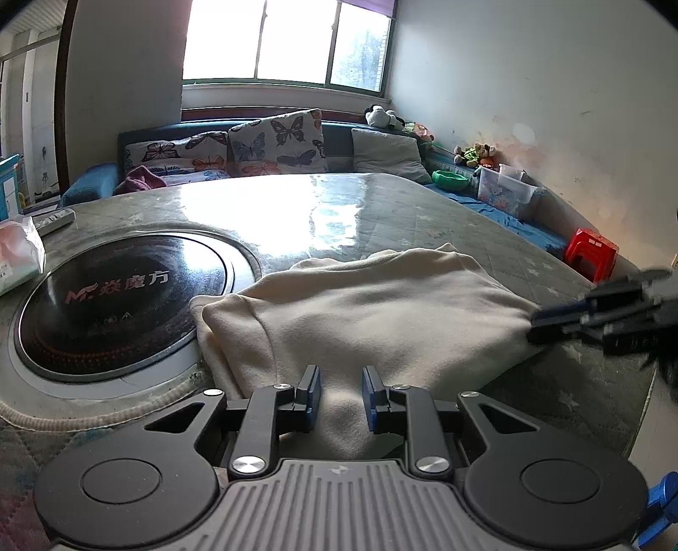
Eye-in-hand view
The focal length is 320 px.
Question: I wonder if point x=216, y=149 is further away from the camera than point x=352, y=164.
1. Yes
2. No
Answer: 2

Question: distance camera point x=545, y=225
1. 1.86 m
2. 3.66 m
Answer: 1

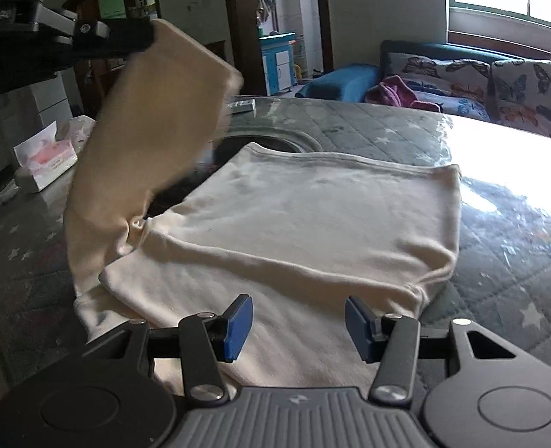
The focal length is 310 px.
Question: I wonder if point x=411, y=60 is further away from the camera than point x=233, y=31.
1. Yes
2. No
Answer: 2

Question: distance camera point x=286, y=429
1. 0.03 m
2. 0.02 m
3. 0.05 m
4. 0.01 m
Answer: 3

